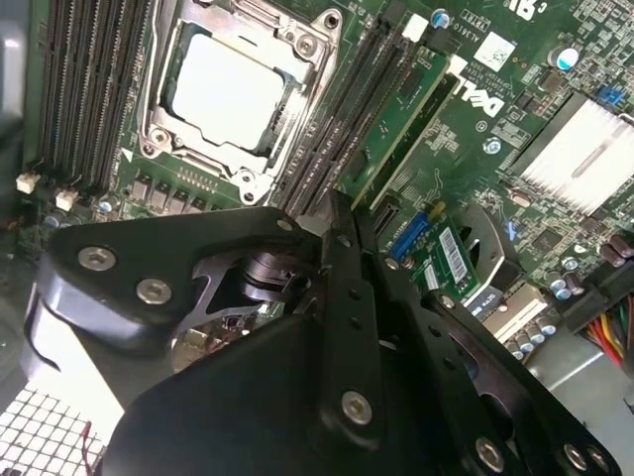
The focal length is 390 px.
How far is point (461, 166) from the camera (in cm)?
19.3
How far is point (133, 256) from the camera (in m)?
0.079
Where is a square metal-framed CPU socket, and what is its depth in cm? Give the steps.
Position in the image: (239, 76)
Edge pixels: (144, 86), (313, 110)
Apparent span = sqrt((313 - 144)^2 + (110 - 86)^2) = 171 px
Physical span: about 7.8 cm
Depth = focal length * physical span / apparent span = 390 * 7.8 / 171 = 17.8 cm
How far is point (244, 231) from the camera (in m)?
0.106
